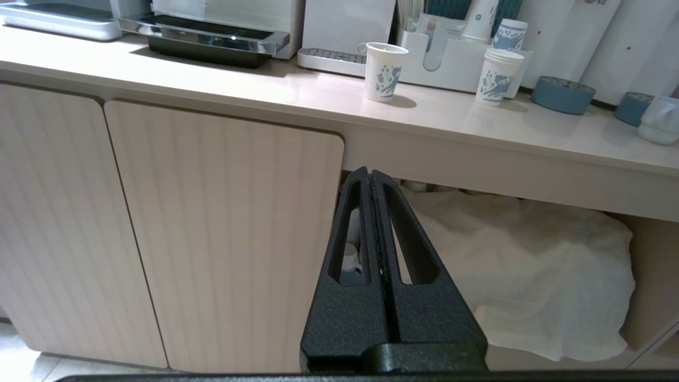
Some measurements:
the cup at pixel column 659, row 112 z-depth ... 63.3 centimeters.
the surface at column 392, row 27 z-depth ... 77.2 centimeters.
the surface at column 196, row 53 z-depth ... 67.2 centimeters.
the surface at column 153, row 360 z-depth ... 98.6 centimeters.
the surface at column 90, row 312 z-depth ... 87.9 centimeters.
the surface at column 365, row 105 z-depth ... 59.9 centimeters.
